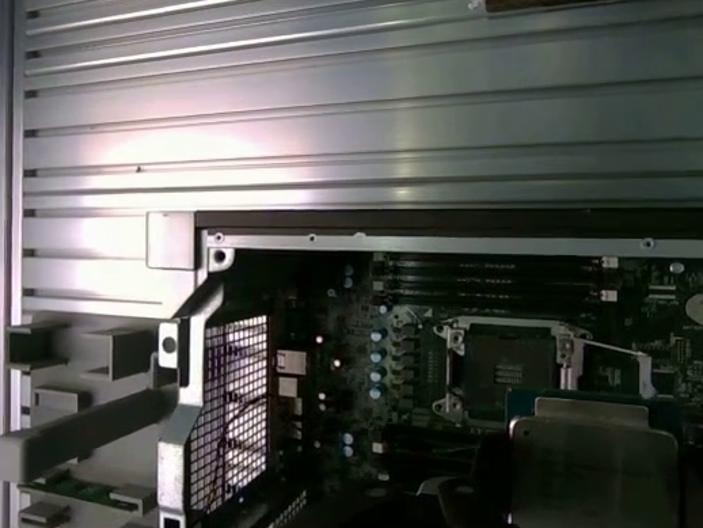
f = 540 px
(1) What's the z-distance of the cpu seen at [593, 479] from the camera?
Options: 22 cm | 44 cm | 11 cm | 88 cm
Solution: 11 cm
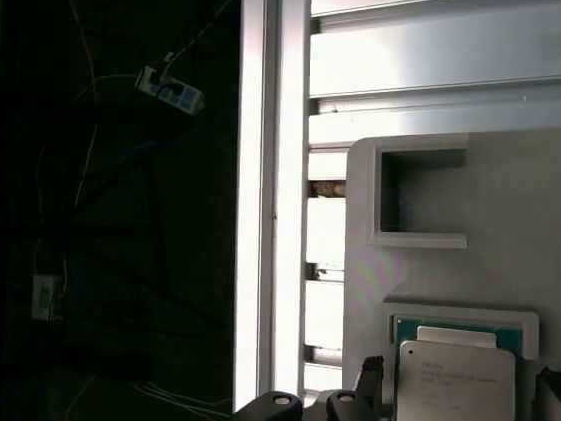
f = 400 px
(2) What's the z-distance of the cpu seen at [458, 396] from the camera?
Options: 13 cm | 8 cm
Solution: 13 cm
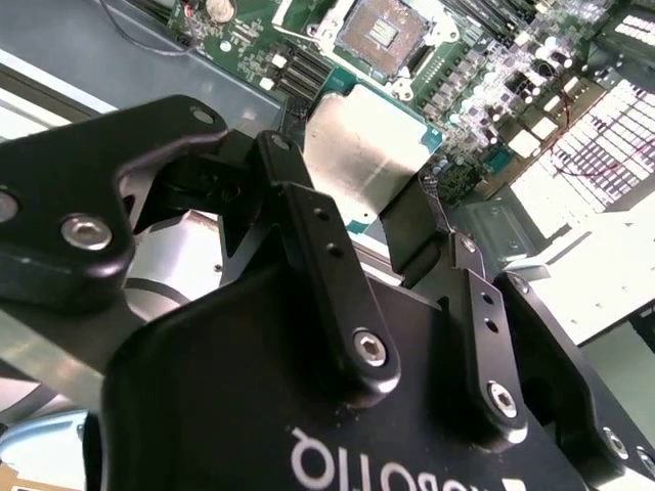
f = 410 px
(3) What's the z-distance of the spot at [372, 352] from the camera?
Options: 7 cm | 5 cm | 4 cm | 2 cm
Solution: 7 cm
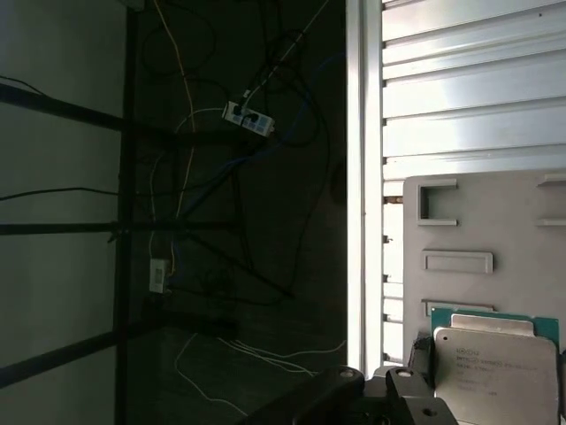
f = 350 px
(4) What's the z-distance of the grey fixture plate seen at [478, 221] from the camera?
Options: 30 cm | 21 cm | 15 cm
Solution: 30 cm
